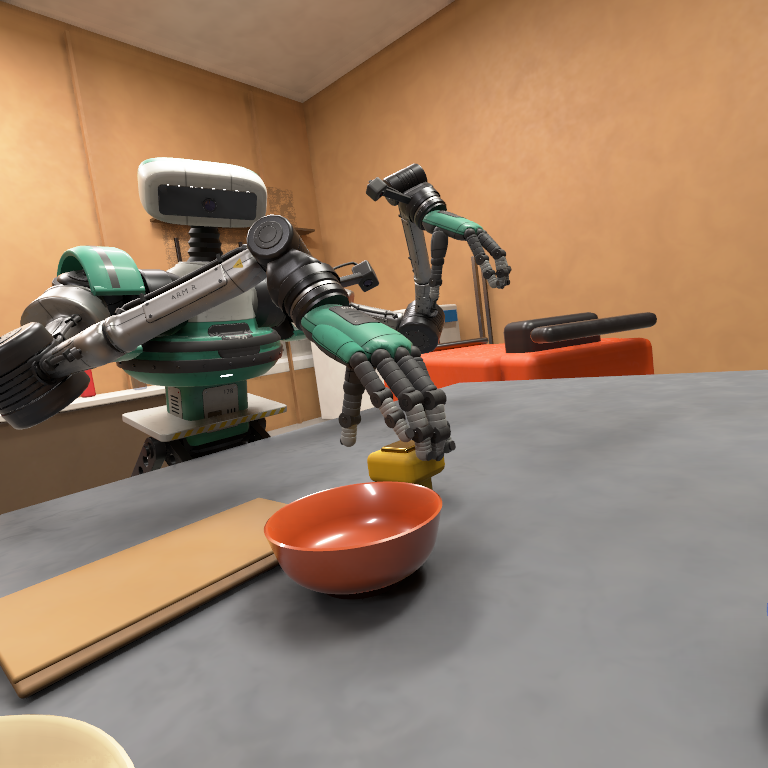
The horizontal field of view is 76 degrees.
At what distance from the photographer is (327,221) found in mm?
6770

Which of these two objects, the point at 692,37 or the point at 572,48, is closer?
the point at 692,37

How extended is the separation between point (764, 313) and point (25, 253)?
20.313 ft

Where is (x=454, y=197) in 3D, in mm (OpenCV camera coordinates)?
(782, -2070, 5401)

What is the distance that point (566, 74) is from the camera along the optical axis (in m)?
4.443

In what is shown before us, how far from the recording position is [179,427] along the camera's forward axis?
3.044 feet

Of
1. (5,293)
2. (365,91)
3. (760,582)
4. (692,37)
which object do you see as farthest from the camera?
(365,91)

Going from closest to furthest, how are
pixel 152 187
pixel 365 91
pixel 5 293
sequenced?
pixel 152 187 → pixel 5 293 → pixel 365 91

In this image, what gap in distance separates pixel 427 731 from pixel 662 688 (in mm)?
93

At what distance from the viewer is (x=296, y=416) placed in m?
6.463

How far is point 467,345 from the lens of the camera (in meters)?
3.265

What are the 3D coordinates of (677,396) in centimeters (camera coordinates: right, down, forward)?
(44.9, 1.9, 74.5)

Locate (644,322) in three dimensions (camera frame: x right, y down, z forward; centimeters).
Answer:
(99.0, -23.4, 184.9)

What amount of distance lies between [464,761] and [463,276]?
5551 millimetres

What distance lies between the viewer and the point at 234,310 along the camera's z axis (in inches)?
36.99

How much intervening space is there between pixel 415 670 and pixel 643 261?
4.797 metres

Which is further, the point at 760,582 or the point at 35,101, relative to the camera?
the point at 35,101

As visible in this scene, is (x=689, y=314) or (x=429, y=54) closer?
(x=689, y=314)

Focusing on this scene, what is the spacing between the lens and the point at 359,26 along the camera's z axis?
17.220 feet

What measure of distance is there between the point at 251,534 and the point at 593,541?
0.815ft

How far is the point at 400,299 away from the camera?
6.135 meters

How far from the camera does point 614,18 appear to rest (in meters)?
4.126

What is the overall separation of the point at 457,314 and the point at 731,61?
10.154 feet
